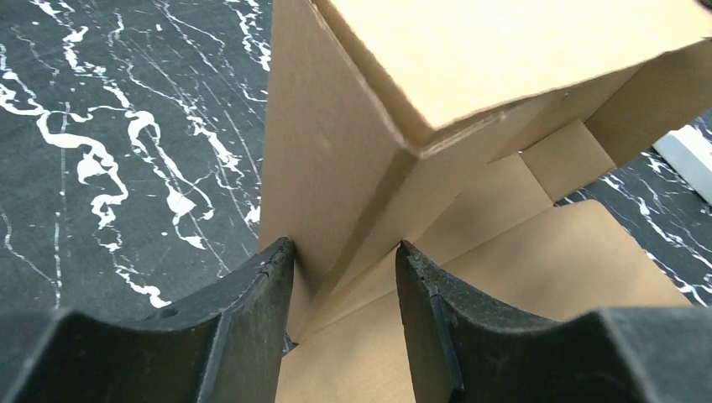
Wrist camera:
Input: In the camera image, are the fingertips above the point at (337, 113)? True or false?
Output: false
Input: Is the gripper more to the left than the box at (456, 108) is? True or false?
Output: true
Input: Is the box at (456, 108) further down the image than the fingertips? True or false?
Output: false
